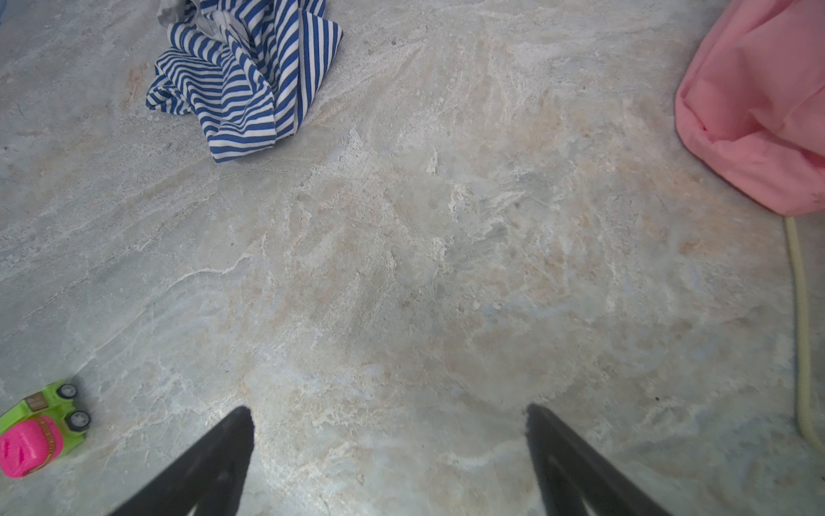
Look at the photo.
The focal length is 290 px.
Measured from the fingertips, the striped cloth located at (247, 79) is 29 cm away.
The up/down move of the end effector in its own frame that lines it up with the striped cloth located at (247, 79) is 10 cm up.
